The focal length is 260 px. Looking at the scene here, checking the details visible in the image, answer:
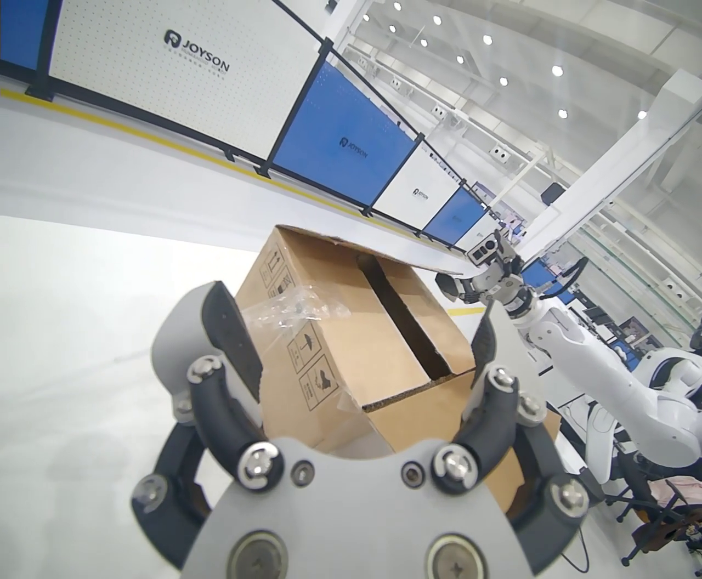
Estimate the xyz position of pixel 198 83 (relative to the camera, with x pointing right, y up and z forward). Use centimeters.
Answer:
(-110.4, 143.3, 171.4)

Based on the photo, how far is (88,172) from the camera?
1.216 m

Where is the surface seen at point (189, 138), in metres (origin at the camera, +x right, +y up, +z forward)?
(-1.338, 1.199, 2.000)

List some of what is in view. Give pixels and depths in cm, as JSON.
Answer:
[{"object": "box", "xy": [351, 340], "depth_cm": 24.9}]

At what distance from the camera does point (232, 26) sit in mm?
1578

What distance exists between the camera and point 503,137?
19.649 ft

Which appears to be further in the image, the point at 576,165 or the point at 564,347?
the point at 576,165

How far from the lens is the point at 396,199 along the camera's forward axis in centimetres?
350.6

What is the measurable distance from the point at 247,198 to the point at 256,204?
0.254 ft

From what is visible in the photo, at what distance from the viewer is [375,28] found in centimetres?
663.8

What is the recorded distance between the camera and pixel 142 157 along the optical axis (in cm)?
153.6

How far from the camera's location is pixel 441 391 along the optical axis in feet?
0.895

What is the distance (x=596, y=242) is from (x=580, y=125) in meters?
2.629

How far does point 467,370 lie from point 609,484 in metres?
3.248

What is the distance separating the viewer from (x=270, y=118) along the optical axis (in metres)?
2.097

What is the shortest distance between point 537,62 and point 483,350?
23.985ft

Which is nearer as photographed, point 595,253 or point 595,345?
point 595,345
